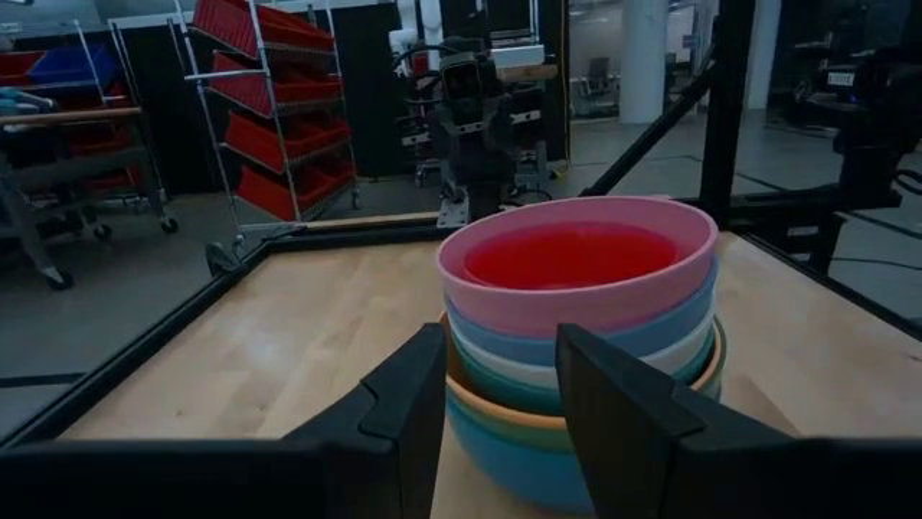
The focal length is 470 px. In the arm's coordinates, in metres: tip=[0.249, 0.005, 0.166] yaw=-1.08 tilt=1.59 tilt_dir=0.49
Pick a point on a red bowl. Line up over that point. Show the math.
Red bowl: at (574, 254)
Where the gripper would land: below the image
Gap right in the image ~ 0.062 m
Gap up in the image ~ 0.215 m
Image right, in the arm's axes = (cos(yaw), sin(yaw)) = (cos(-1.08), sin(-1.08)) = (0.471, -0.882)
Image up, in the arm's axes = (-sin(yaw), cos(yaw)) = (0.882, 0.471)
Move = gap right * image right + gap up * image up = 0.062 * (0.471, -0.882) + 0.215 * (0.882, 0.471) = (0.219, 0.047) m
Target = tip + move = (0.249, 0.005) + (0.219, 0.047) = (0.468, 0.052) m
Length of the move = sqrt(0.219**2 + 0.047**2) = 0.224 m
Lined up before moving (within 0.02 m)? 0.224 >= 0.02, so no
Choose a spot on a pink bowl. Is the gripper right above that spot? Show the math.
Pink bowl: at (610, 307)
Where the gripper would land: below the image
Gap right in the image ~ 0.051 m
Gap up in the image ~ 0.092 m
Image right, in the arm's axes = (cos(yaw), sin(yaw)) = (cos(-1.08), sin(-1.08)) = (0.471, -0.882)
Image up, in the arm's axes = (-sin(yaw), cos(yaw)) = (0.882, 0.471)
Move = gap right * image right + gap up * image up = 0.051 * (0.471, -0.882) + 0.092 * (0.882, 0.471) = (0.105, -0.002) m
Target = tip + move = (0.249, 0.005) + (0.105, -0.002) = (0.354, 0.003) m
Length of the move = sqrt(0.105**2 + (-0.002)**2) = 0.105 m
Lined up (within 0.02 m)? 0.105 >= 0.02, so no
